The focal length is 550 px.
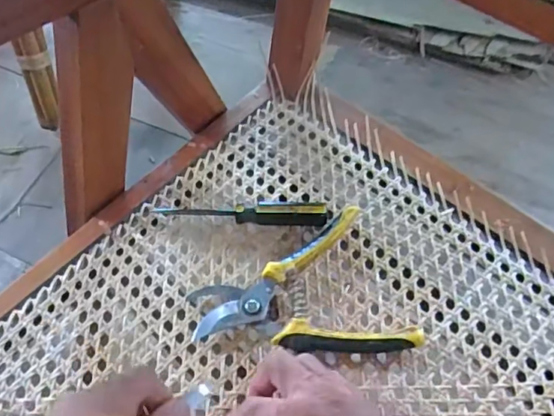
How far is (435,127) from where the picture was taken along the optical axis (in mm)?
1176

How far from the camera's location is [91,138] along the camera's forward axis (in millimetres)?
473

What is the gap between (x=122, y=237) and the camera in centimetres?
51.5

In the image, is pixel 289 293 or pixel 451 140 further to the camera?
pixel 451 140

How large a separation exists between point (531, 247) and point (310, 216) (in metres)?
0.201

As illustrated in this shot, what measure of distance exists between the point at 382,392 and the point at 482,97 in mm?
950

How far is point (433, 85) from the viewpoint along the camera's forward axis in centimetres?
121.9

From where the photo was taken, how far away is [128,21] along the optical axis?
0.427 m

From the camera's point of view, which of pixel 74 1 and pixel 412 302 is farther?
pixel 412 302

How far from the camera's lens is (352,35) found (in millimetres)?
1343

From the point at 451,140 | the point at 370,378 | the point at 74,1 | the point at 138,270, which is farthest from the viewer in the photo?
the point at 451,140

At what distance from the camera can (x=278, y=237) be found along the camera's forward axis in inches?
20.34

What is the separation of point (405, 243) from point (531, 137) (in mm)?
813

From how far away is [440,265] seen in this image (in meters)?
0.505

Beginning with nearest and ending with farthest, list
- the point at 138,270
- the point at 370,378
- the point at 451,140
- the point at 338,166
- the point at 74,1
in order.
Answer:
the point at 74,1 → the point at 370,378 → the point at 138,270 → the point at 338,166 → the point at 451,140

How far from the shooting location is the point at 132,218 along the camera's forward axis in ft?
1.731

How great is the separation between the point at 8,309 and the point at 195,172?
217 mm

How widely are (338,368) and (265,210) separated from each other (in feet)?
0.509

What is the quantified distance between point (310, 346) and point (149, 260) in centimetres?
17.0

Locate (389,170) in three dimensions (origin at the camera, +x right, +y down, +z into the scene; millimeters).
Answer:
(113, -37, 559)

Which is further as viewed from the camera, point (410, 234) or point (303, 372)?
point (410, 234)

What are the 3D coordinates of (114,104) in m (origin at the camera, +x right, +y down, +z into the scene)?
(-0.141, -0.090, 0.470)

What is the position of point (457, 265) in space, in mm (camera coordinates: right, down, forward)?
(162, 52, 505)
